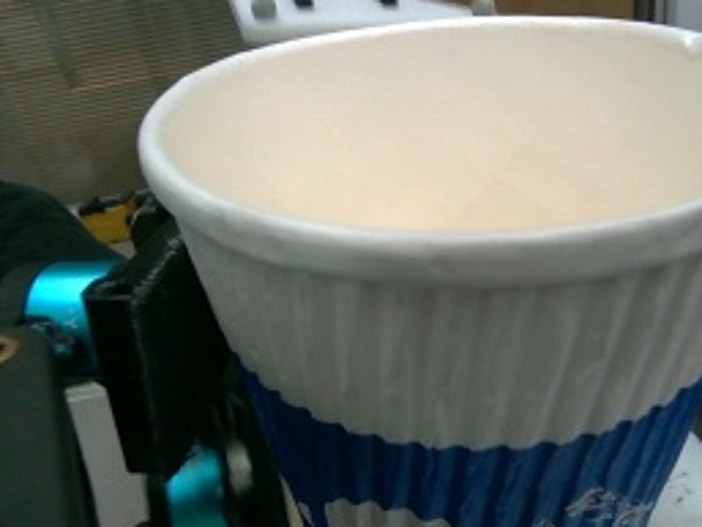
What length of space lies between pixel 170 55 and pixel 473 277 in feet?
7.96

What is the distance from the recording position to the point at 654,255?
0.05 metres

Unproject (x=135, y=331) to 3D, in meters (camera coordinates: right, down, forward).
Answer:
(-0.025, 0.008, 0.073)

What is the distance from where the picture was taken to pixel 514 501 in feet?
0.21

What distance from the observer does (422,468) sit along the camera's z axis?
0.06 meters

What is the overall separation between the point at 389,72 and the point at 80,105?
2.44m

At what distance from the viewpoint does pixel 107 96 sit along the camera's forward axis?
7.418 ft

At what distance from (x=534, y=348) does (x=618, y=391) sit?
1.2cm

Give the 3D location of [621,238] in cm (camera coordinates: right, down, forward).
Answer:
(2.2, -0.2, 4.6)

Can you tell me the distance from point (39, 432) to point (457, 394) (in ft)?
0.13

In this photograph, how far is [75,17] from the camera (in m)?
2.13

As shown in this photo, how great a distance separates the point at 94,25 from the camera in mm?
2148

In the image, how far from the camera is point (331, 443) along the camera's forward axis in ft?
0.22

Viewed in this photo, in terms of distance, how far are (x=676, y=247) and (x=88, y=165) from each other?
255.3cm

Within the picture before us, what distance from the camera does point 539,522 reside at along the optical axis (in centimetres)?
6.8

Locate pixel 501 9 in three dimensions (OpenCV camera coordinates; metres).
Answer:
(0.454, -0.768, 1.737)

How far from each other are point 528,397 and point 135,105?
246.5cm

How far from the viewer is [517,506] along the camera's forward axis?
6.6cm
